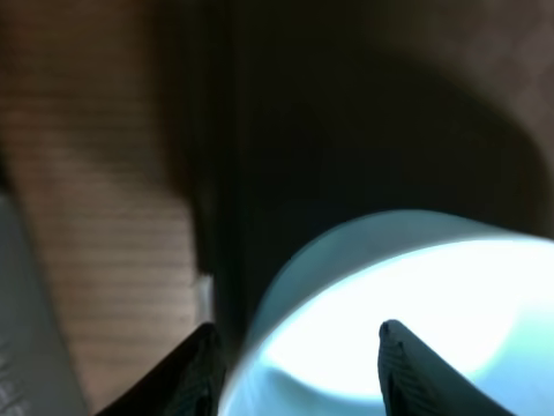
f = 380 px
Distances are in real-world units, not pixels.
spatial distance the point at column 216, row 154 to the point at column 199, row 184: 1.1 cm
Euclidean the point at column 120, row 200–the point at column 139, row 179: 0.9 cm
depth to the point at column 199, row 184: 11.8 cm
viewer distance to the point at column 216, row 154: 11.5 cm
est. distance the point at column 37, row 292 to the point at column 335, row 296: 9.9 cm
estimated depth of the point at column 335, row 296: 13.0 cm
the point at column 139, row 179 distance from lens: 11.7 cm
